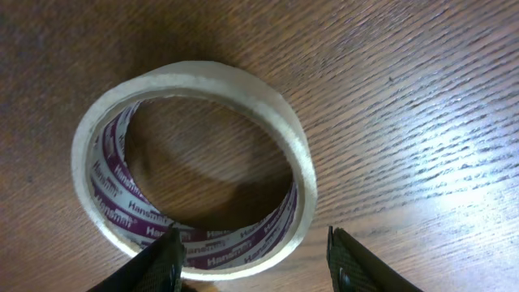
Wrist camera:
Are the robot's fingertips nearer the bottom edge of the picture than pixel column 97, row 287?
no

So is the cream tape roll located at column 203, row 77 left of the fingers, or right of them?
left

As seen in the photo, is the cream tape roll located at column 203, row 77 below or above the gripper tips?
above

